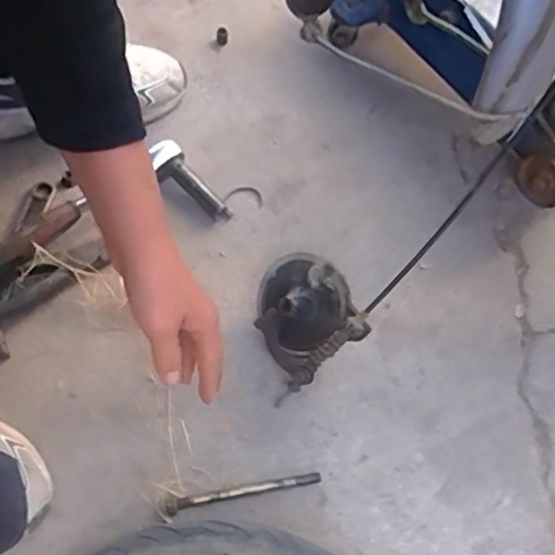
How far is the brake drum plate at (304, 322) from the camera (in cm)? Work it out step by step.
Endpoints: (276, 259), (330, 358)
Actual span ~ 10.9 cm
Apparent span = sqrt((330 - 276)**2 + (358 - 259)**2) = 113 px
Focal length ~ 620 px
Distance from the camera = focal length * actual span / apparent span = 620 * 10.9 / 113 = 59.8 cm
